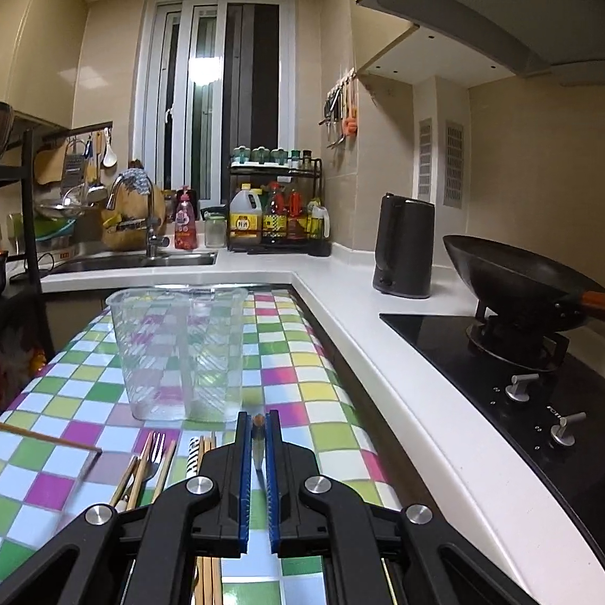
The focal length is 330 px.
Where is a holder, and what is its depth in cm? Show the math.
Location: (177, 356)
Edges: (118, 355), (243, 355)
Apparent span = 243 - 118 = 125 px
Real span ≈ 14.7 cm
Distance from the camera = focal length * real span / apparent span = 330 * 14.7 / 125 = 38.8 cm
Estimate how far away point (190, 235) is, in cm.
135.2
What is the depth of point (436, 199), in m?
0.847
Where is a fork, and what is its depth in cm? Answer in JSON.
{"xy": [155, 457], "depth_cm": 32.9}
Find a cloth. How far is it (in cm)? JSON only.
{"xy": [311, 378], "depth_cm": 47.9}
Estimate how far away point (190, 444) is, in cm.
35.0
